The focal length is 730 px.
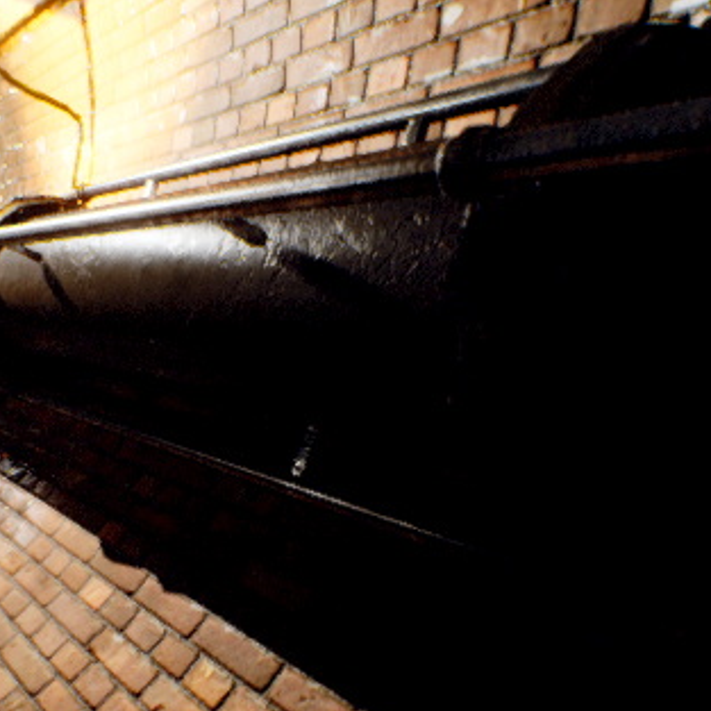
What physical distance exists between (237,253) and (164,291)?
241 millimetres

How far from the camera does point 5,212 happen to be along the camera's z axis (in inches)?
90.8

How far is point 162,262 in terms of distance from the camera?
1445 millimetres

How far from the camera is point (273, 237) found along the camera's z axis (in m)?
1.20

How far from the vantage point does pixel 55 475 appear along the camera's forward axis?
2647 millimetres

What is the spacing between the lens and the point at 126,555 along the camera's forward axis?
80.8 inches

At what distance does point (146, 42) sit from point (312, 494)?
2565 millimetres

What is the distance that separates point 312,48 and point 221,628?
175 centimetres

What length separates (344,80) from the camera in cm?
232

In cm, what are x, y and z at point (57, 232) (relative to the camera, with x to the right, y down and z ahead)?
(-63, -25, 152)

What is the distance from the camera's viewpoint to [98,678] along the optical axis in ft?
5.50

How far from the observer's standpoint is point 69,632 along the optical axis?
1.88 metres

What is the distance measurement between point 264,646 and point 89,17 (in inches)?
121

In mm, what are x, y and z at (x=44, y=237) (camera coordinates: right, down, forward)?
(-688, -250, 1590)

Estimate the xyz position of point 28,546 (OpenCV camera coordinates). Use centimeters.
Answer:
(-116, 67, 237)

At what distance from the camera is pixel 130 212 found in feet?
4.20
